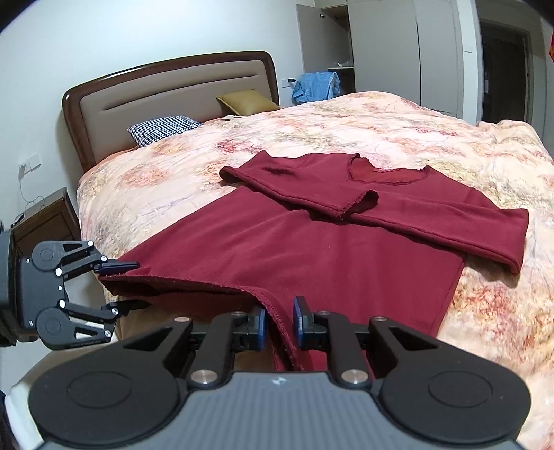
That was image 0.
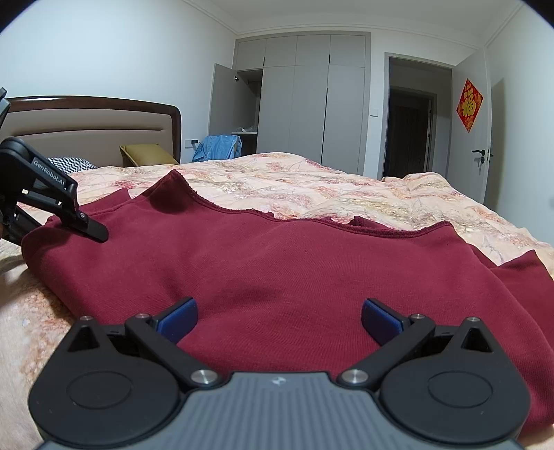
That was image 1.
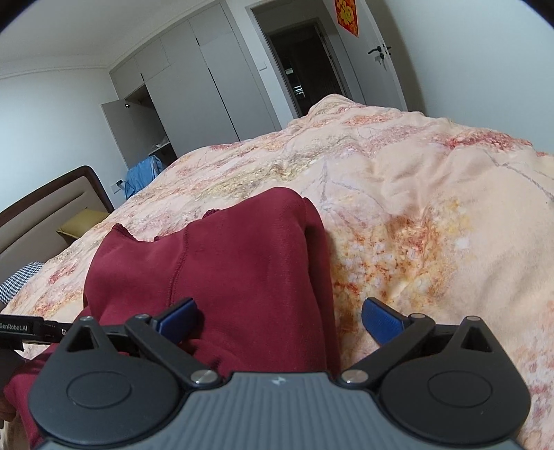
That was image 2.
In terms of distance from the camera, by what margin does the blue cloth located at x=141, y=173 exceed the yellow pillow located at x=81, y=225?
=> 1.015 m.
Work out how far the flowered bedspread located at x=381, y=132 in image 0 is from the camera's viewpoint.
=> 0.835 m from the camera.
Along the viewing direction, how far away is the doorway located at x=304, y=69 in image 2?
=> It's about 3.678 m away.
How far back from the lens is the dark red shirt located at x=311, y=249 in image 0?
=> That's 0.299 m.
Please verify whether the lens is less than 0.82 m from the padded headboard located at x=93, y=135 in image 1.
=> No
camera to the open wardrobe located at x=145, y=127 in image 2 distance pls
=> Roughly 3.083 m from the viewpoint.
